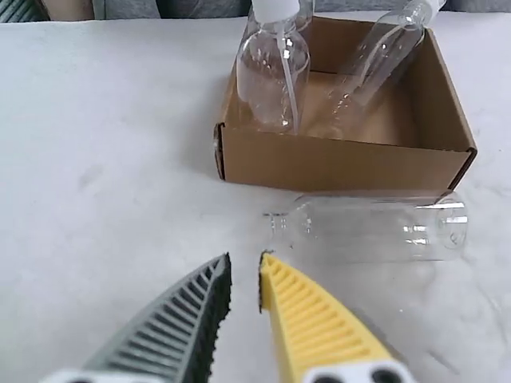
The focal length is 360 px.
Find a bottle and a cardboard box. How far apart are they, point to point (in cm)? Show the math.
Bottle: pixel (362, 81), depth ≈ 31.6 cm
Cardboard box: pixel (413, 155), depth ≈ 21.3 cm
Difference across the image ≈ 7.5 cm
Depth difference = 31.6 - 21.3 = 10.3 cm
Straight-line distance = sqrt(difference across the image^2 + depth difference^2) = sqrt(7.5^2 + 10.3^2) = 12.7 cm
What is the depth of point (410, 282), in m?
0.200
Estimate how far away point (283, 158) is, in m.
0.215
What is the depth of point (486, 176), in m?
0.251
